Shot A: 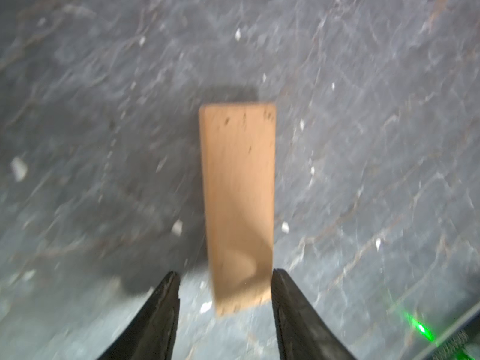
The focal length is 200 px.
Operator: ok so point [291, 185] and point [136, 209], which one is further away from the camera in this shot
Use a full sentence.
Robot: Measured from the camera, the farther of point [291, 185] and point [136, 209] is point [291, 185].
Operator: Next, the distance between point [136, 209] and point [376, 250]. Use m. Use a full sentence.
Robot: Measured point to point, point [136, 209] and point [376, 250] are 0.153 m apart.
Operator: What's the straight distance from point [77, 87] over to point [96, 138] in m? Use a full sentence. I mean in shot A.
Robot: In the real scene, point [77, 87] and point [96, 138] are separated by 0.016 m, point to point.
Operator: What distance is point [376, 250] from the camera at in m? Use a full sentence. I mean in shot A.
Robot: Looking through the camera, point [376, 250] is about 0.145 m away.
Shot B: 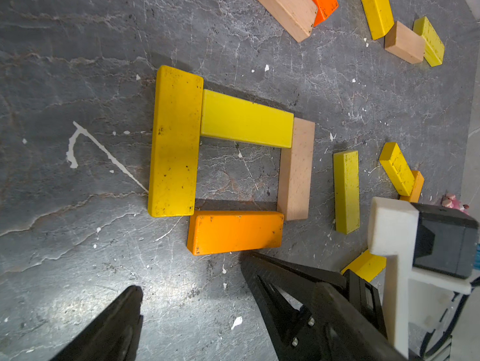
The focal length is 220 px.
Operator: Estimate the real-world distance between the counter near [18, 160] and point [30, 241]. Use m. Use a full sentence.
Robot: The actual distance between the counter near [18, 160] and point [30, 241] is close to 0.042 m.
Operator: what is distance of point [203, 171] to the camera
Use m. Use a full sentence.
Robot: Point [203, 171] lies at roughly 0.168 m from the camera.
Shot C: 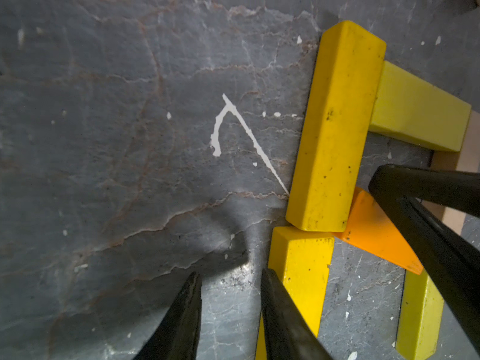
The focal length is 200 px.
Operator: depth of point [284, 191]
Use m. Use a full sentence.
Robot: Along the camera's viewing axis, point [284, 191] is 0.107 m out.
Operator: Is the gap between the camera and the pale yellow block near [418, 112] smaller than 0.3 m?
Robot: Yep
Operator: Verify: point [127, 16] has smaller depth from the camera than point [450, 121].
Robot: Yep
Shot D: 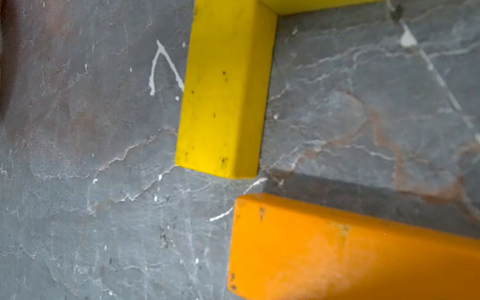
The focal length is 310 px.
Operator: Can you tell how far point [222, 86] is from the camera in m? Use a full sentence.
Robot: In camera coordinates, point [222, 86] has a depth of 0.101 m.
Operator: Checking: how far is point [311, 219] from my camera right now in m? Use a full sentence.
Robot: The camera is separated from point [311, 219] by 0.077 m.
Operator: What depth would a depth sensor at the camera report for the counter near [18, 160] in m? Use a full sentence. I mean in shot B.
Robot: The counter near [18, 160] appears at a camera distance of 0.108 m.
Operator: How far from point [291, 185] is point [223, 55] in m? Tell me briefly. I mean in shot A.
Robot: Straight-line distance, point [223, 55] to point [291, 185]: 0.065 m.
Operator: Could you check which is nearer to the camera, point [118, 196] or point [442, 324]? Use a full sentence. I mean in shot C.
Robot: Weighing point [118, 196] against point [442, 324] for camera distance, the nearer is point [118, 196].
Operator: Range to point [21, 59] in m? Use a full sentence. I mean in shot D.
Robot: From the lens, point [21, 59] is about 0.295 m away.
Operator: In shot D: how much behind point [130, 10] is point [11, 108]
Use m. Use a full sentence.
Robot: From the camera, point [11, 108] is more distant than point [130, 10] by 0.130 m.
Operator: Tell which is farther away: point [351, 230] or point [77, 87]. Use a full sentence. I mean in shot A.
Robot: Of point [351, 230] and point [77, 87], the more distant from the viewpoint is point [351, 230].
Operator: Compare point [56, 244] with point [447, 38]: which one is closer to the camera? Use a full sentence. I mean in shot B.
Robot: Out of point [56, 244] and point [447, 38], closest to the camera is point [56, 244].
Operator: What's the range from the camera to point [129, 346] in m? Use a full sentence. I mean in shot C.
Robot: From where the picture was taken, point [129, 346] is about 0.089 m away.
